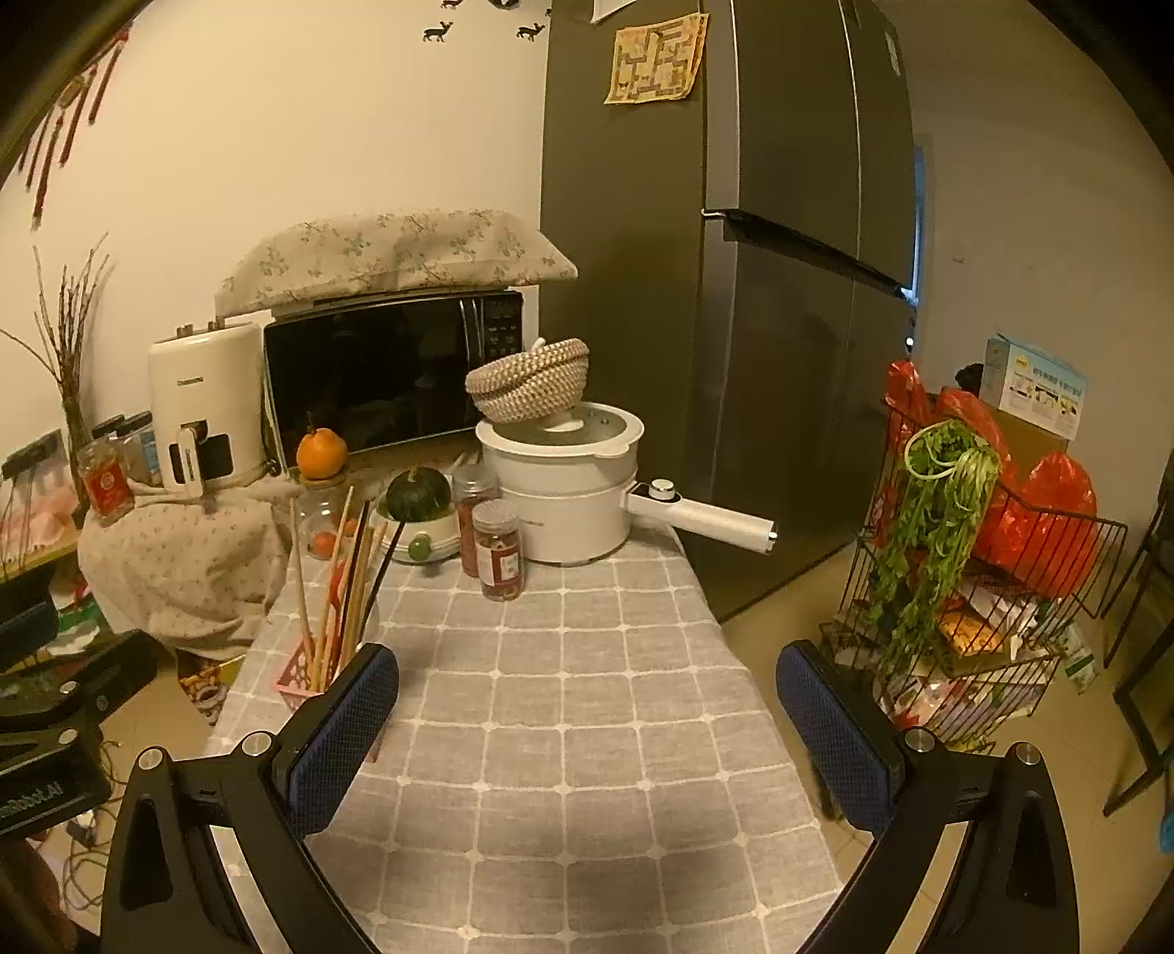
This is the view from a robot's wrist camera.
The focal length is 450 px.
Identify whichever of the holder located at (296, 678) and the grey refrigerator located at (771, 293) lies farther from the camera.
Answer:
grey refrigerator
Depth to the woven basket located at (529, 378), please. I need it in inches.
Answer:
21.4
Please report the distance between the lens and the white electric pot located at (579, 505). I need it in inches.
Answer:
22.6
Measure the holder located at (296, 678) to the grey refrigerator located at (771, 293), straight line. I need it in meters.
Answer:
0.788
